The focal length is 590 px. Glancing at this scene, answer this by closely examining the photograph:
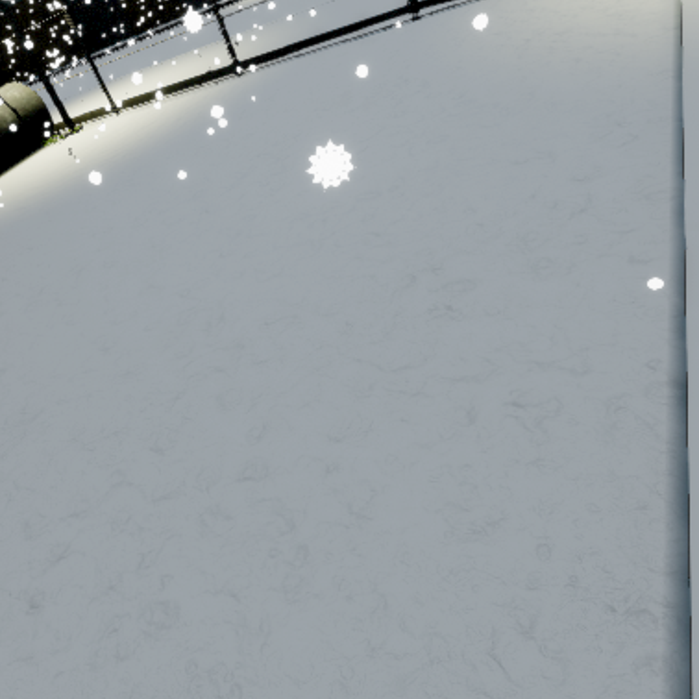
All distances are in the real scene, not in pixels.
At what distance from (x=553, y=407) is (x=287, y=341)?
92.5 inches

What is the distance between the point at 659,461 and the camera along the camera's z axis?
3.32m

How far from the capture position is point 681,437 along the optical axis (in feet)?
11.1

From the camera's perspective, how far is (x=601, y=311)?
4.38 metres

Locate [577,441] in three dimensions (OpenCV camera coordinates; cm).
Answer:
(128, 53, 356)

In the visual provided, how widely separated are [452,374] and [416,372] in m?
0.26

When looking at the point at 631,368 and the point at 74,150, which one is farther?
the point at 74,150

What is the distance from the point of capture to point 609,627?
269 cm

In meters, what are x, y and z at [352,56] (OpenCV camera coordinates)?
(-0.03, -6.45, 13.55)

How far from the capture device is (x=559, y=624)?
2759 millimetres

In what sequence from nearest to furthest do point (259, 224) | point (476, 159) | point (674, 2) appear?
point (476, 159), point (259, 224), point (674, 2)

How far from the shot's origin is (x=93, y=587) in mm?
3624

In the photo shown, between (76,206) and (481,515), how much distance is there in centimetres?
1087

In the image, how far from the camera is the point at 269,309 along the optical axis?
19.0 ft

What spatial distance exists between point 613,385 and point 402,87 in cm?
801

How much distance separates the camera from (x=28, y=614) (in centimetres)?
359

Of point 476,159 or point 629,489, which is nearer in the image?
point 629,489

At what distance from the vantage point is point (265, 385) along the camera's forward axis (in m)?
4.81

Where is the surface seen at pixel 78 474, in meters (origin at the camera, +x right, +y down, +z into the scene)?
(-2.24, 1.03, 4.59)

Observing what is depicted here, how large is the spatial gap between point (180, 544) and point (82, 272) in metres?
5.94

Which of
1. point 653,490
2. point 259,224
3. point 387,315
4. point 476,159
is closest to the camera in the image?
point 653,490

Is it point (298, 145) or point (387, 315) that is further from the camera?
point (298, 145)

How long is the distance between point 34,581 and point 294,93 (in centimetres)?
1128
